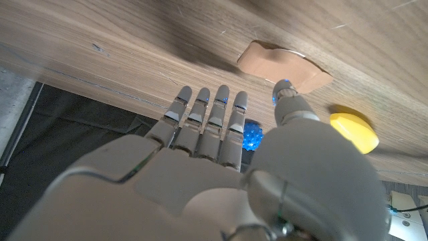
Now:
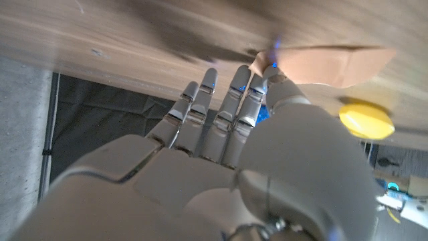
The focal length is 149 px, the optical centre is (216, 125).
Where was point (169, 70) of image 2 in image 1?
[168, 73]
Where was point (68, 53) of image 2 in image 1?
[64, 51]
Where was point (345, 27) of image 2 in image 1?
[341, 8]
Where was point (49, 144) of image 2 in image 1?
[7, 160]
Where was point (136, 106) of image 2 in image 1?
[121, 125]
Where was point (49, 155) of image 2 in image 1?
[2, 174]
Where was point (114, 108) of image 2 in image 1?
[96, 125]
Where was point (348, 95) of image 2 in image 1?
[336, 102]
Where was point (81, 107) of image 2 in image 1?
[59, 121]
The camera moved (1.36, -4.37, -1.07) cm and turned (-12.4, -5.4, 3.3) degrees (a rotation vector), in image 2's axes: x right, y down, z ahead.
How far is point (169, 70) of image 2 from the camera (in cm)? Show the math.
Match in image 1: (168, 73)
Lens distortion: small
Without the rotation = (168, 73) rotated by (12.4, 5.4, -3.3) degrees = (175, 38)
Parallax in y = 38 - 70 = -32 px
Pixels from centre = 38 - 125 = -87 px
Depth = (focal length * move down - pixels from centre * move ahead) / parallax = (149 * (-4.37) - (-87) * (-1.07)) / (-32) = (-651.13 - 93.09) / (-32) = -744.22 / (-32) = 23.3 cm
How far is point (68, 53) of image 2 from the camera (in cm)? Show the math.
Match in image 1: (64, 51)
Lens distortion: small, but non-square pixels can throw off triangulation
Depth ~ 27.2 cm
